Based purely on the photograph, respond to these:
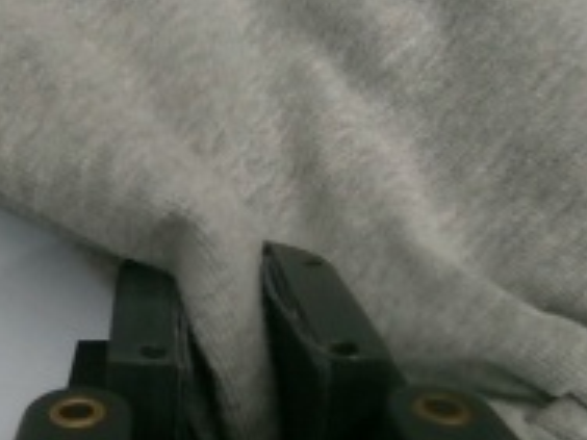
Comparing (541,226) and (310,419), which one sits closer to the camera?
(310,419)

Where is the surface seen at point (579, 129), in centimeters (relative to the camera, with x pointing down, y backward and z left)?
(-1.2, -10.3, -3.8)

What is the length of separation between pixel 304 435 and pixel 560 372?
3.2 centimetres

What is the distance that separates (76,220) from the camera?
7.9 centimetres

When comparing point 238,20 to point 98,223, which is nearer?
point 98,223

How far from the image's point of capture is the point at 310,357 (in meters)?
0.074

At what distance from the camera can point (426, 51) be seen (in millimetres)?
109

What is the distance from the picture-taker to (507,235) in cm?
9.6

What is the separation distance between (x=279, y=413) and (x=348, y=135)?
3.9 centimetres

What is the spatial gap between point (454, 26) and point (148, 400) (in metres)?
0.075

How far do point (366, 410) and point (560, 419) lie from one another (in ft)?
0.088

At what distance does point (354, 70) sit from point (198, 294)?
4.5 centimetres

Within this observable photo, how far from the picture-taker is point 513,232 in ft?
0.315

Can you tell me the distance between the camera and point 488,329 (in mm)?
86

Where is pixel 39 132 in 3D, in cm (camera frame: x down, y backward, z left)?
(-1.1, -7.9, 3.1)

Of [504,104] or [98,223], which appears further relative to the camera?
[504,104]

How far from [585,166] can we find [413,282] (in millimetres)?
30

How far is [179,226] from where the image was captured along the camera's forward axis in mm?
80

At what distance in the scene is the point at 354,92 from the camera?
104 millimetres

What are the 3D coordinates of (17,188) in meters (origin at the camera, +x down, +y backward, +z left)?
(-0.004, -0.077, 0.033)

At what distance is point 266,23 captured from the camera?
0.353 ft
